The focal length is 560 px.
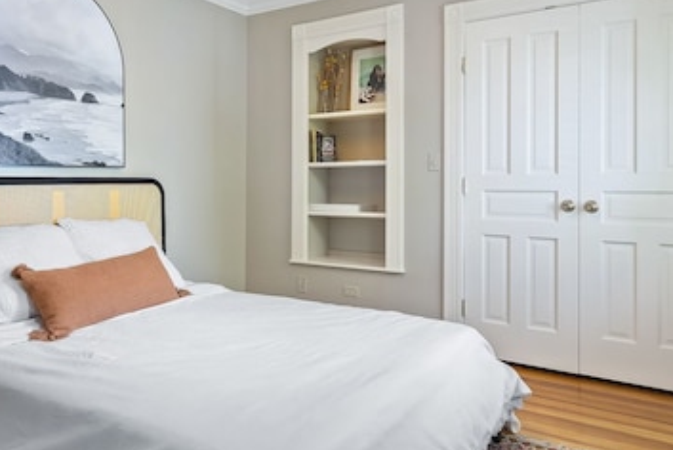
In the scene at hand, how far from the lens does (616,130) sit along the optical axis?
3.26m

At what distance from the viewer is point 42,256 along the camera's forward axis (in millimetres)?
2413

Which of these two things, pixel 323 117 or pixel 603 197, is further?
pixel 323 117

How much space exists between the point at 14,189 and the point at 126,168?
2.61ft

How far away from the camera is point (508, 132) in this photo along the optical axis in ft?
11.6

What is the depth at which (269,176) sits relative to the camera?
4.32m

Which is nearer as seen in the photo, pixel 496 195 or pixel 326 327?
pixel 326 327

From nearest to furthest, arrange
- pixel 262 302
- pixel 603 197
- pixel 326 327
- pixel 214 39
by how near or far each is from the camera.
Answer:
pixel 326 327 → pixel 262 302 → pixel 603 197 → pixel 214 39

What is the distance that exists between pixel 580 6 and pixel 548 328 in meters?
1.83

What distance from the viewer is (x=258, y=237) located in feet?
14.4

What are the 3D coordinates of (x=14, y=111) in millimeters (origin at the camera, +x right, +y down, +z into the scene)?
(-1642, -578, 2636)

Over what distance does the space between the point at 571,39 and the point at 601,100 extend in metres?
0.39

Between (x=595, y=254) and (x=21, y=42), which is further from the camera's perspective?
(x=595, y=254)

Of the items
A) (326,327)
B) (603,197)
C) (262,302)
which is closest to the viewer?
(326,327)

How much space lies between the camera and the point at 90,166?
3.08 meters

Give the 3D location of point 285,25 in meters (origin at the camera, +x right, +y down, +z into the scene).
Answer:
(-0.40, -1.52, 4.20)

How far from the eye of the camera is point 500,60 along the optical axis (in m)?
3.51

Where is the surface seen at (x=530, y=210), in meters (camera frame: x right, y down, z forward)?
(1.11, -0.09, 3.49)

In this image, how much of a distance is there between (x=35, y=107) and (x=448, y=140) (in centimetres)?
245

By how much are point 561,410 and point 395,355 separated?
1378 millimetres

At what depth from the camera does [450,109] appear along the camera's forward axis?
11.9ft

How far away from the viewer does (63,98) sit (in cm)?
288

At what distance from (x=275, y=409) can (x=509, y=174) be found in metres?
2.48
